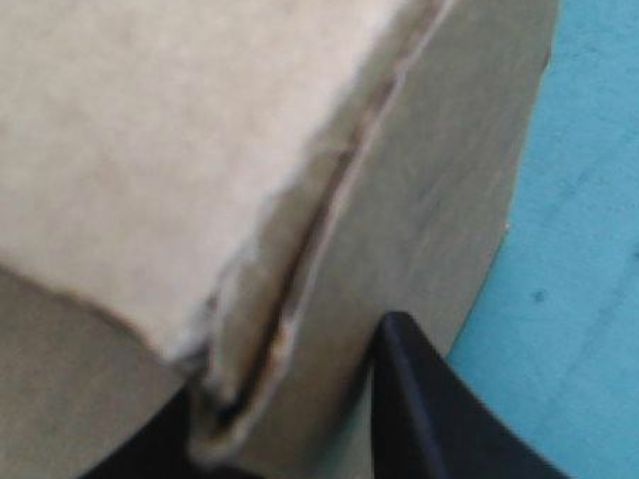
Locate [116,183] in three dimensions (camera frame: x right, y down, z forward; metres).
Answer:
(-0.019, -0.005, 0.066)

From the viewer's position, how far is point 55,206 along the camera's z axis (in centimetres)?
6.5

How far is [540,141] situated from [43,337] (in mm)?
200

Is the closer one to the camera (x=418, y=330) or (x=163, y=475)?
(x=163, y=475)

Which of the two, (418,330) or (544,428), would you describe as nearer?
(418,330)

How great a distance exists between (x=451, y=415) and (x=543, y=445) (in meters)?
0.16

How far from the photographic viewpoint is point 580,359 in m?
0.24

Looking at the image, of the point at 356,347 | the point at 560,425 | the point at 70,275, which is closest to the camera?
the point at 70,275

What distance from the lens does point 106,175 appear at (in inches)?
2.60

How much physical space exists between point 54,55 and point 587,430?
0.693ft

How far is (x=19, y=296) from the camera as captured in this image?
0.28 metres

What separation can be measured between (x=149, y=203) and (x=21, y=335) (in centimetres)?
23.0

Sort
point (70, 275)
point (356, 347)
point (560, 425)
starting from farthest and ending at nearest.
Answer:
point (560, 425) > point (356, 347) > point (70, 275)

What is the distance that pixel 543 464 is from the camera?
0.258 feet

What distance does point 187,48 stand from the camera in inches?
2.75

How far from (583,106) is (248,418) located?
0.23 metres

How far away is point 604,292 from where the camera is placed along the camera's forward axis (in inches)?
9.51

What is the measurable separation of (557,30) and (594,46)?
0.02m

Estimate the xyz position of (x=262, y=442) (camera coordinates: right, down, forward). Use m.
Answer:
(-0.006, 0.023, 0.081)

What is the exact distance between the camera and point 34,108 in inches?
2.72

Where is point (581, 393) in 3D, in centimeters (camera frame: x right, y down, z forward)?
(8.5, 4.9, 23.5)

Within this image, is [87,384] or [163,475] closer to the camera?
[163,475]

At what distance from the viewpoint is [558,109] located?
26.2 centimetres
